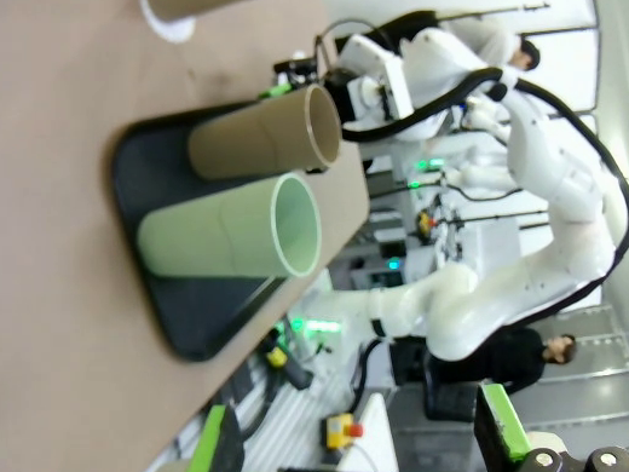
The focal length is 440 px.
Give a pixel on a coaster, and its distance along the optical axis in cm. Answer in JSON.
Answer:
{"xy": [166, 28], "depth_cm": 45.6}

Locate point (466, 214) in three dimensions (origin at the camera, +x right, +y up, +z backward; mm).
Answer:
(1074, 152, -3000)

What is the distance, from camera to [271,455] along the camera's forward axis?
825mm

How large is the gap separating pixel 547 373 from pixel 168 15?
4107 millimetres

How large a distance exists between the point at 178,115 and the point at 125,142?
0.084 meters

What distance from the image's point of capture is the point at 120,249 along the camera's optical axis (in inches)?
15.22

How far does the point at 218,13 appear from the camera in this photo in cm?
55.6

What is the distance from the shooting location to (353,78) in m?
0.564

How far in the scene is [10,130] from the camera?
0.284 meters

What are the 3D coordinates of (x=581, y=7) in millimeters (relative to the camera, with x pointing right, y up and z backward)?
(2191, 1901, -2824)

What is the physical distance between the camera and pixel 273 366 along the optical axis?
867 millimetres

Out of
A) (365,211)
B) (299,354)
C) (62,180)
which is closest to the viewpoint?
(62,180)

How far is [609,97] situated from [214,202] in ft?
14.195

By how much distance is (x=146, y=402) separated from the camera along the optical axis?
1.277 ft

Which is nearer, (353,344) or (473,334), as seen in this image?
(473,334)

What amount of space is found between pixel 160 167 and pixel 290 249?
0.170 m

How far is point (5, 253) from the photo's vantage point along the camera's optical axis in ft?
0.905

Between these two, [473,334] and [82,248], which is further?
[473,334]
